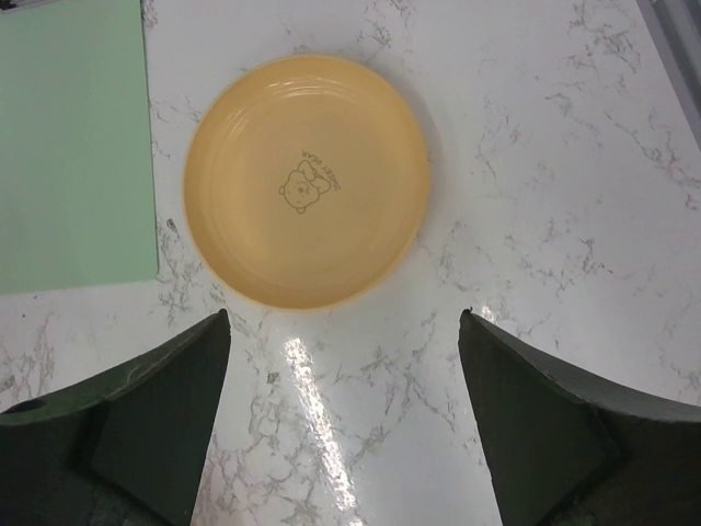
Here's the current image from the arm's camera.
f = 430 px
**With the gripper camera view in mind, would the yellow-orange plate seen at 308,163 be narrower than 36 centimeters?**
Yes.

**The green clipboard seen at 77,169 stays where it is. Does the yellow-orange plate seen at 308,163 need to be moved left or right to reach it?**
Left.

